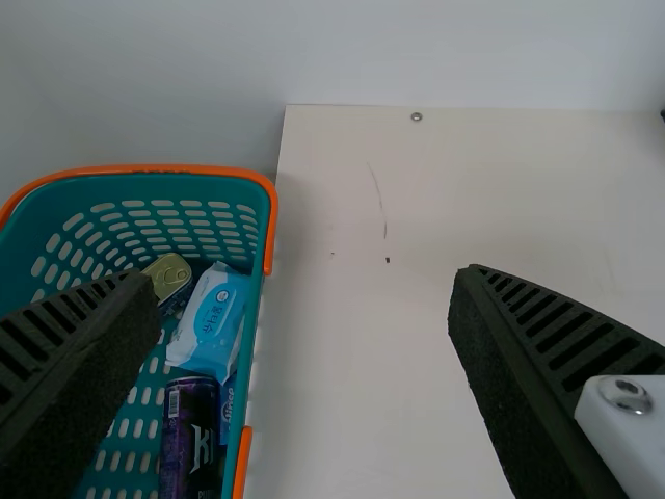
please estimate depth for the point at (x=187, y=398)
Answer in centimeters. Tell me briefly.
44.3 centimeters, roughly.
please estimate depth for the tin at pixel (x=169, y=274)
Answer in centimeters. Tell me briefly.
52.4 centimeters, roughly.
please estimate depth for the blue-white packet at pixel (x=212, y=322)
Answer in centimeters. Tell me briefly.
49.0 centimeters, roughly.
please estimate depth for the purple can at pixel (x=190, y=437)
Answer in centimeters. Tell me briefly.
42.4 centimeters, roughly.
